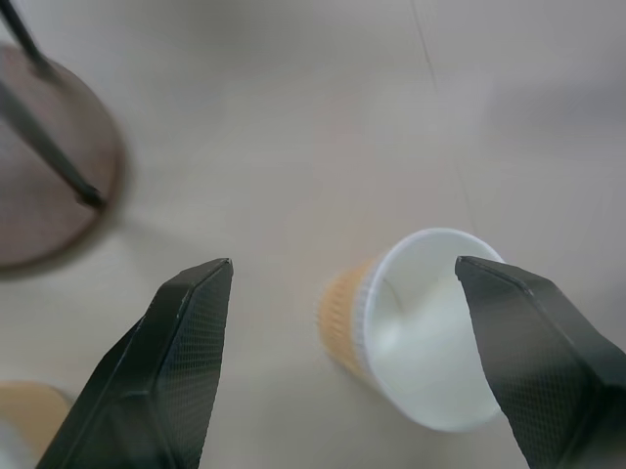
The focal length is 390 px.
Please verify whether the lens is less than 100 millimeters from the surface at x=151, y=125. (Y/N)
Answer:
N
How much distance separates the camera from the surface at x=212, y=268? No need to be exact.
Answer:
4 inches
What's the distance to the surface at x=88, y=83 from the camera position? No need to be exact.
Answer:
8 inches
